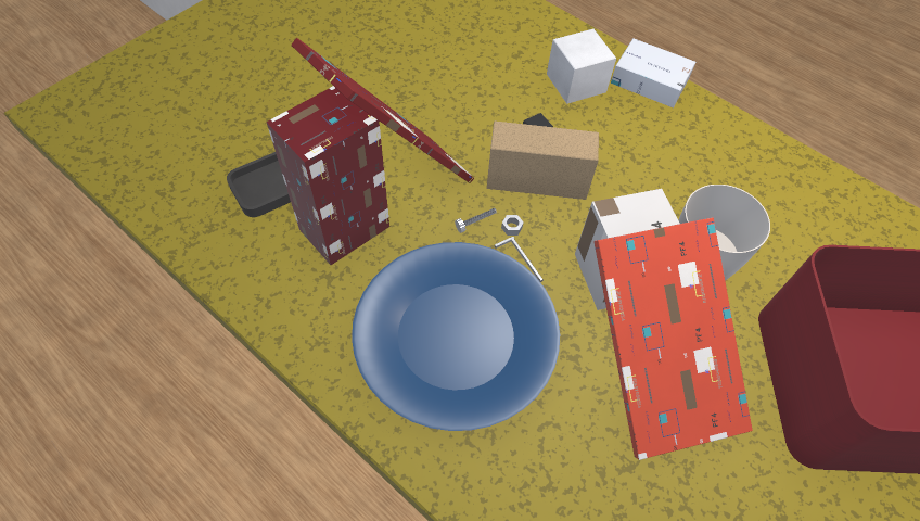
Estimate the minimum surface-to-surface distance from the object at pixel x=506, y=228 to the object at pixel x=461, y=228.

0.012 meters.

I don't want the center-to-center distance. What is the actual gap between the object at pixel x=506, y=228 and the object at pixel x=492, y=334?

0.032 meters.

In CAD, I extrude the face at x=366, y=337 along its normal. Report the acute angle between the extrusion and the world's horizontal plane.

74°.

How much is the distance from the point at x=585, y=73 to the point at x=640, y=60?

0.085 meters.

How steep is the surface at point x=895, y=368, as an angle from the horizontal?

0°.

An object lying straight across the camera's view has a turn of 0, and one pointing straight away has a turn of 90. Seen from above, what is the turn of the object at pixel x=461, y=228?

29°.

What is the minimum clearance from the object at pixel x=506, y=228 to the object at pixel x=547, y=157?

0.037 meters.

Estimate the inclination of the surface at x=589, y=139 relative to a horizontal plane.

0°.

